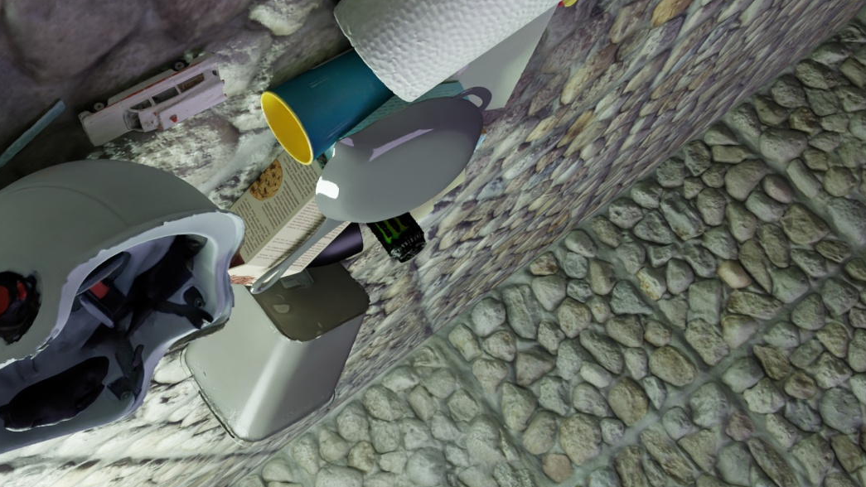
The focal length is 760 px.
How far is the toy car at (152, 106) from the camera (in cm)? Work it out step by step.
Edge pixels: (87, 137), (219, 71)
True size ≈ 11.3 cm
Apparent size = √((219 - 87)² + (137 - 71)²) = 148 px
Depth = focal length · true size / apparent size = 760 · 11.3 / 148 = 58.0 cm
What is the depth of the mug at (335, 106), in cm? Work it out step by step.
Edge pixels: (276, 137), (366, 64)
True size ≈ 11.0 cm
Apparent size = √((366 - 276)² + (137 - 64)²) = 116 px
Depth = focal length · true size / apparent size = 760 · 11.0 / 116 = 72.1 cm
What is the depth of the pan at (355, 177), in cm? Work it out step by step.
Edge pixels: (251, 292), (490, 92)
True size ≈ 32.9 cm
Apparent size = √((490 - 251)² + (292 - 92)²) = 312 px
Depth = focal length · true size / apparent size = 760 · 32.9 / 312 = 80.1 cm
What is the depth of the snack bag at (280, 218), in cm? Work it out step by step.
Edge pixels: (285, 153), (285, 275)
True size ≈ 13.9 cm
Apparent size = 275 - 153 = 122 px
Depth = focal length · true size / apparent size = 760 · 13.9 / 122 = 86.6 cm
